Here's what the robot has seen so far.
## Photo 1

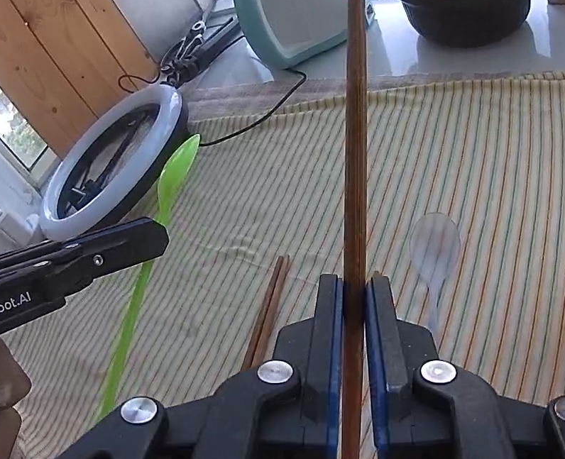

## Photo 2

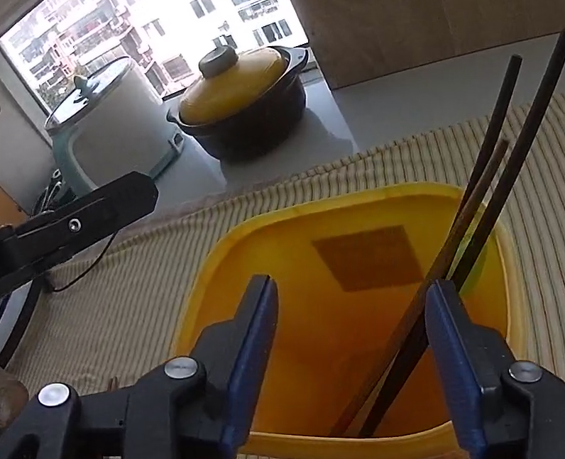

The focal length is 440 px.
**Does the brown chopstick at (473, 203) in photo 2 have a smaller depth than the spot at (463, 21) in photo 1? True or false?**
true

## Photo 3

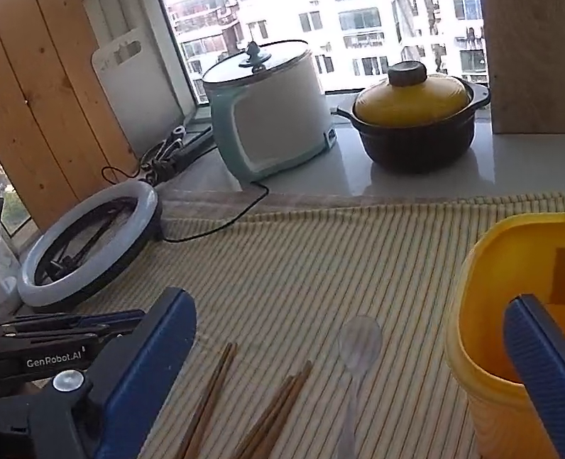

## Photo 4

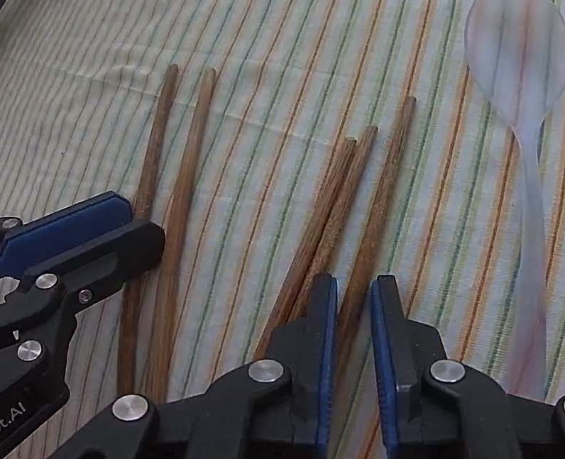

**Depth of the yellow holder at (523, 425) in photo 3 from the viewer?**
167 mm

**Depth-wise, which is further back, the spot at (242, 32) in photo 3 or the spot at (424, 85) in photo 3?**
the spot at (242, 32) in photo 3

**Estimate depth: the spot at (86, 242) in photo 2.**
158 mm

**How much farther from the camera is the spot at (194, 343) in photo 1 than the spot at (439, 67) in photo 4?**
208 mm

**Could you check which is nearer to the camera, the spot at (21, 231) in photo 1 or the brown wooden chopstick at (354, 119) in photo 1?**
the brown wooden chopstick at (354, 119) in photo 1

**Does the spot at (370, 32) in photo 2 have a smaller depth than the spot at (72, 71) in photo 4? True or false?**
false

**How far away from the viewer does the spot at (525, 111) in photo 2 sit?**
358 mm

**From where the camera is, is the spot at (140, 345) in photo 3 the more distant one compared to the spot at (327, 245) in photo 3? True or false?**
false

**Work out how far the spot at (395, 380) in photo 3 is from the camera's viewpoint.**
319 mm

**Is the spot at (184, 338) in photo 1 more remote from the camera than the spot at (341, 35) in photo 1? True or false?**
false

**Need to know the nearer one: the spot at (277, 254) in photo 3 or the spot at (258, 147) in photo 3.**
the spot at (277, 254) in photo 3

